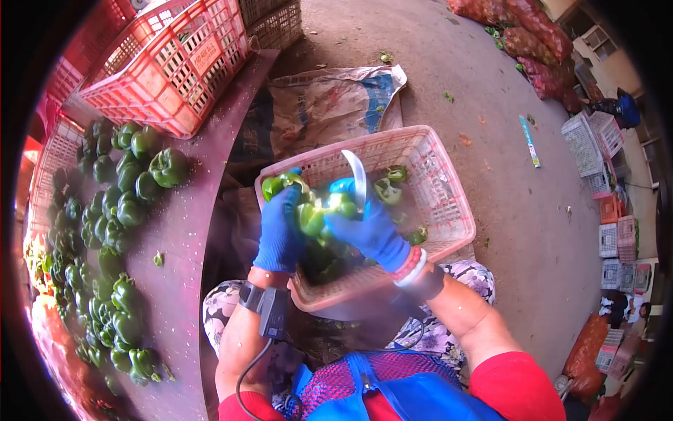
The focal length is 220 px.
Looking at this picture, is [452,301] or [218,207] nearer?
[452,301]

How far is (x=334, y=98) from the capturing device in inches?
32.52

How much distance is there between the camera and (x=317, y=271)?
0.714 m

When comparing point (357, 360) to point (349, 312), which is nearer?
point (357, 360)

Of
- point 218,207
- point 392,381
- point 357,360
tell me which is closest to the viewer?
point 392,381

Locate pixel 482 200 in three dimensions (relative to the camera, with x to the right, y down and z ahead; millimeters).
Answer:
(653, -115, 865)

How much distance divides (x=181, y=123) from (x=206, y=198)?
19.2 centimetres

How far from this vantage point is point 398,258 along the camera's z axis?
300 millimetres

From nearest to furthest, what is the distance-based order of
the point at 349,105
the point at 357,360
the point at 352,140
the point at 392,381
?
1. the point at 392,381
2. the point at 357,360
3. the point at 352,140
4. the point at 349,105

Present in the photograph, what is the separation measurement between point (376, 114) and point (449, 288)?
0.786 m

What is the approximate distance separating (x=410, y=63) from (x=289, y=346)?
1353 millimetres

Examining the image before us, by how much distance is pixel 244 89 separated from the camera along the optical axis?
1.419 ft

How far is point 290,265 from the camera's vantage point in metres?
0.305

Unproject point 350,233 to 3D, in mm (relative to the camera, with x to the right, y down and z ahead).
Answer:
(10, 12, 286)

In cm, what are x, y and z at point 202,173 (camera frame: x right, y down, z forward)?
(-31.9, -11.6, 40.2)

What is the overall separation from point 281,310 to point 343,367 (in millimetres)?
128

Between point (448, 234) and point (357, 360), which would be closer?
point (357, 360)

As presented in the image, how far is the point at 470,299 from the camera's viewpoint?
0.911 feet

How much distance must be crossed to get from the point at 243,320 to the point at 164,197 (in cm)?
37.5

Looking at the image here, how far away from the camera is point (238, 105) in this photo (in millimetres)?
426

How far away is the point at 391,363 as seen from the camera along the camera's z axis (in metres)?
0.254

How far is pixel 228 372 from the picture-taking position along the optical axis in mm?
215

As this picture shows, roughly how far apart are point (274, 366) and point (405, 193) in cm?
68.3
